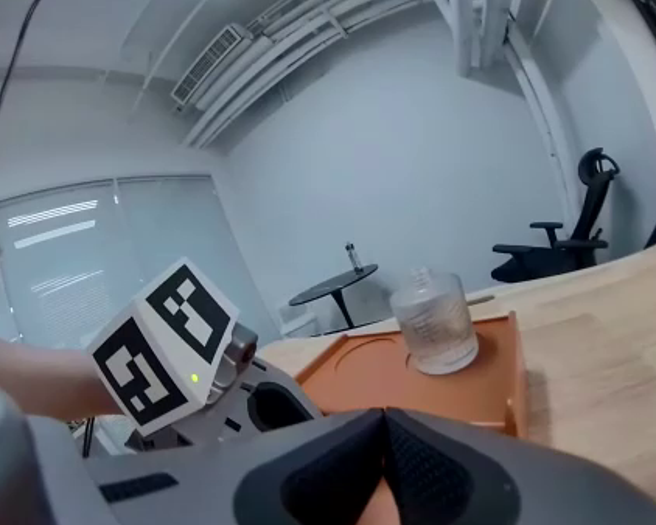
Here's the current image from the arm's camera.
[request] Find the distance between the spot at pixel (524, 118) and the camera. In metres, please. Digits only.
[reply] 1.31
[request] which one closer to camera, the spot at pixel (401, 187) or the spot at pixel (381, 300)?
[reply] spot at pixel (401, 187)
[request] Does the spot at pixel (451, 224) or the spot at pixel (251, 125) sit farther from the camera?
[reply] spot at pixel (251, 125)
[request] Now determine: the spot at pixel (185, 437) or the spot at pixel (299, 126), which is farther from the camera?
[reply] spot at pixel (299, 126)
